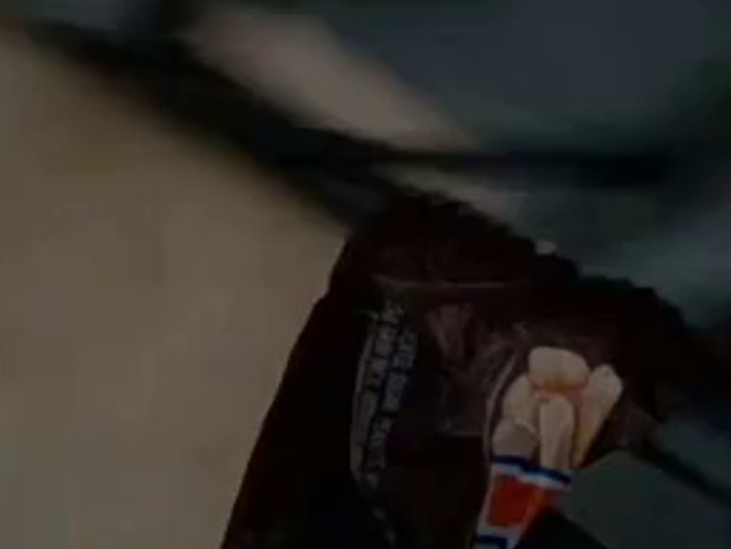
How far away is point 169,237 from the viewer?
0.66m

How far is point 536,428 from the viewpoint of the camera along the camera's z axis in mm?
85

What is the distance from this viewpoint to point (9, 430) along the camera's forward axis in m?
0.51

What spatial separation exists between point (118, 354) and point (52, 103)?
0.613 feet

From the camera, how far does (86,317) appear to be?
58.1cm

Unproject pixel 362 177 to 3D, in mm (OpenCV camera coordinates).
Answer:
(-3, -77, 756)

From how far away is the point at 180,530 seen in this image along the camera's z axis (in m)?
0.55

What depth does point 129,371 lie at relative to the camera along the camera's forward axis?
0.58 metres

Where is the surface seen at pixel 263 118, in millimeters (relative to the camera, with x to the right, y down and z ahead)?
(-81, -122, 737)

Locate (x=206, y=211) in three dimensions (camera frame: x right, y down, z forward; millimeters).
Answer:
(-118, -45, 688)

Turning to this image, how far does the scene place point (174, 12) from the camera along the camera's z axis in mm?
697

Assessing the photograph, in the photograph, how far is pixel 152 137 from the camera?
27.06 inches

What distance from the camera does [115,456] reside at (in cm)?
54.8

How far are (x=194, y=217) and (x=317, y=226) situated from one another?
0.391ft

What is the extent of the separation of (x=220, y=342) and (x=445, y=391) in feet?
1.85
